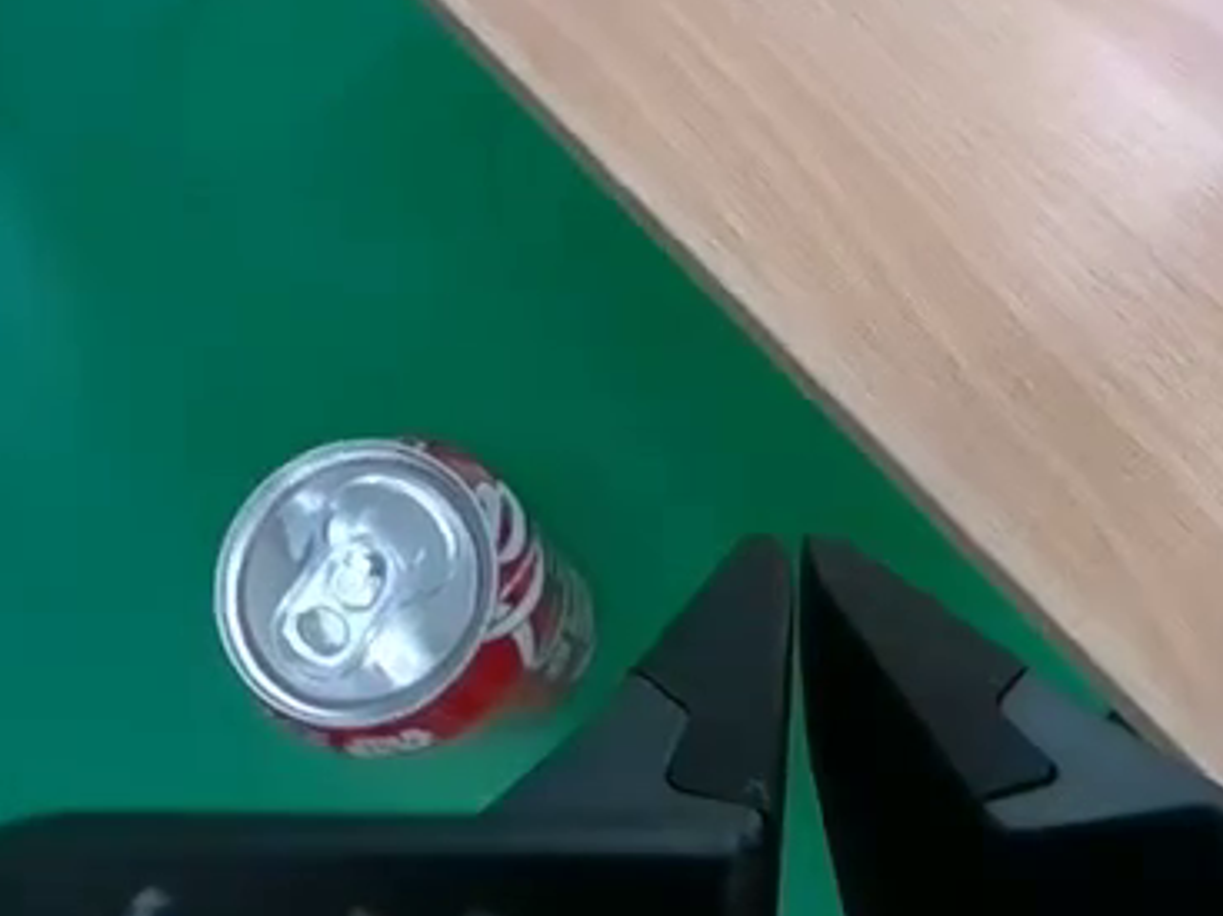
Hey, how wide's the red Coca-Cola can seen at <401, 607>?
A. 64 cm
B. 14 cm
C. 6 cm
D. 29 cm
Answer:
C. 6 cm
